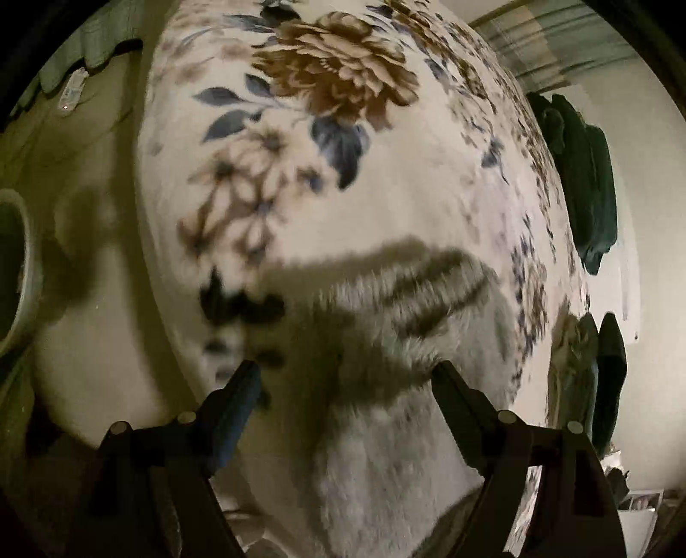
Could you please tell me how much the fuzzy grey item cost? I'm sorry, but the photo doesn't show what it cost, so I can't tell.
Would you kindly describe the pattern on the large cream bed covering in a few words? Brown flowers with dark blue-grey leaves
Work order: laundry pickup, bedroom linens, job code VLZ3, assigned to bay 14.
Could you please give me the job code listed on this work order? Job code VLZ3
Can you tell how far the spot at pixel x=386, y=386 is from the camera? No need to be exact. Write numbers in words. five inches
In this picture, how far from the camera is the spot at x=387, y=372? No need to be exact. Write numbers in words. five inches
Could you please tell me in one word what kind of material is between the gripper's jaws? Fabric
the spot at x=517, y=169 further from lens than the spot at x=511, y=209
(yes/no) yes
